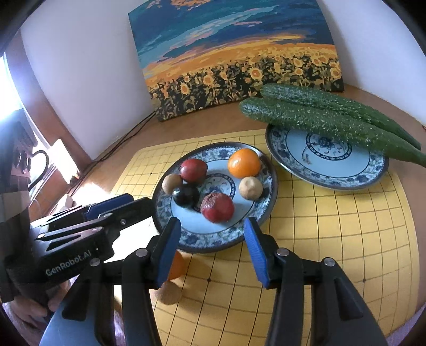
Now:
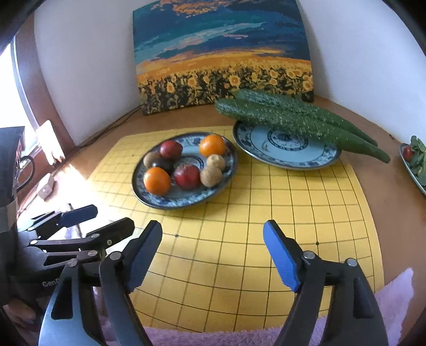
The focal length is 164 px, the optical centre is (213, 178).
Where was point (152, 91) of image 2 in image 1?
[165, 95]
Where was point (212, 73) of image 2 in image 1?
[229, 68]
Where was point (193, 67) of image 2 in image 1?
[206, 64]
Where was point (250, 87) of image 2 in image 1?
[275, 80]
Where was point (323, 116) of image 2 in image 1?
[366, 115]
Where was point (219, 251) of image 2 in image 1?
[258, 298]
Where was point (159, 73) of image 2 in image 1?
[170, 75]
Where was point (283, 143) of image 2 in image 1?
[326, 151]
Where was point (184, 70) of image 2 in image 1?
[197, 68]
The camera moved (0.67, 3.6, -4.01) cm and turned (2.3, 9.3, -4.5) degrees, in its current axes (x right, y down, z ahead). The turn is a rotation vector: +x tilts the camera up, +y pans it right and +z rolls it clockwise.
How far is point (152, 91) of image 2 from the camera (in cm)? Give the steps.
Same point in image 1: (165, 95)
Lens distortion: too large to triangulate
Depth by eye ≈ 40.0 cm
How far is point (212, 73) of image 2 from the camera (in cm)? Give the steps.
Same point in image 1: (229, 68)
Lens distortion: too large to triangulate
Depth by eye ≈ 36.3 cm
